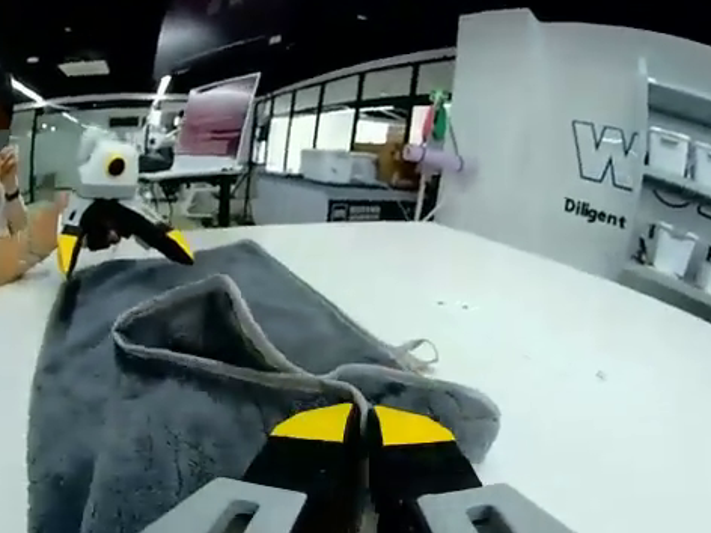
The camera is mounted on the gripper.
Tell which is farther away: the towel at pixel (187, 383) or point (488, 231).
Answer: Point (488, 231) is further away.
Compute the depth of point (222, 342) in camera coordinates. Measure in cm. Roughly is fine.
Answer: Approximately 22 centimeters.
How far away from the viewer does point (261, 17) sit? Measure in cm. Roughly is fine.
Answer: That's 54 centimeters.
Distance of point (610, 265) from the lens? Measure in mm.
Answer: I'd estimate 1855 millimeters.
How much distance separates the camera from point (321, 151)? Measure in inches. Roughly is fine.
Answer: About 90 inches from the camera.
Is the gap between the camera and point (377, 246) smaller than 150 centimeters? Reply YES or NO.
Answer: YES
